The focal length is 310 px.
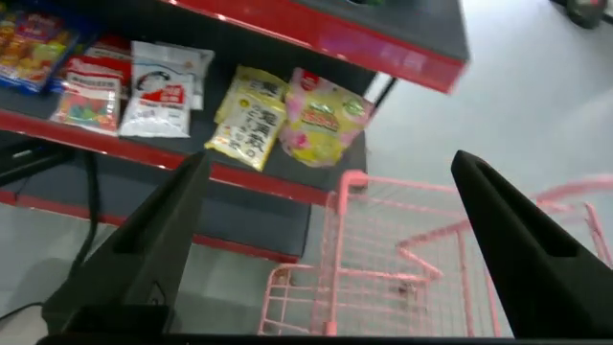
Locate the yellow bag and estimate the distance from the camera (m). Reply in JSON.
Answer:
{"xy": [251, 125], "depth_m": 0.721}

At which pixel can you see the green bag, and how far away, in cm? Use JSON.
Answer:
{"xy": [321, 120], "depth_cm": 64.3}

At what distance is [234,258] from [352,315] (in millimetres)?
454

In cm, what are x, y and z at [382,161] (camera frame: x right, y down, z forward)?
(36.6, -7.9, 148.2)

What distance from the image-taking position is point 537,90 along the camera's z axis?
6.639 ft

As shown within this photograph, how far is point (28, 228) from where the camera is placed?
3.126 ft

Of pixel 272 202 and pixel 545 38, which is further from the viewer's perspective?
pixel 545 38

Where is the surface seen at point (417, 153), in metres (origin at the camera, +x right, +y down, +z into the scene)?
(0.554, -0.122, 1.548)

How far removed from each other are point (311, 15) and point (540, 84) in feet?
7.741

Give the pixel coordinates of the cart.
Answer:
(337, 230)

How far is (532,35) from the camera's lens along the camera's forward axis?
2272 millimetres

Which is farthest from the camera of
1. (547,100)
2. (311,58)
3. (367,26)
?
(547,100)

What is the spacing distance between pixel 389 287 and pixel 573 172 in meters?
1.415

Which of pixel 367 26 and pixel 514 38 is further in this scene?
pixel 514 38

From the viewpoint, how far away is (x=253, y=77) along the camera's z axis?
2.587 feet

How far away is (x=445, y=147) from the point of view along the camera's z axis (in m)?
1.609

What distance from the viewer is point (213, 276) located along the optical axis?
1.046 metres

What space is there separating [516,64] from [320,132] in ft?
6.895

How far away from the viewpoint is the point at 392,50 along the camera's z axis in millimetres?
365

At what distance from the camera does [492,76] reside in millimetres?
1960
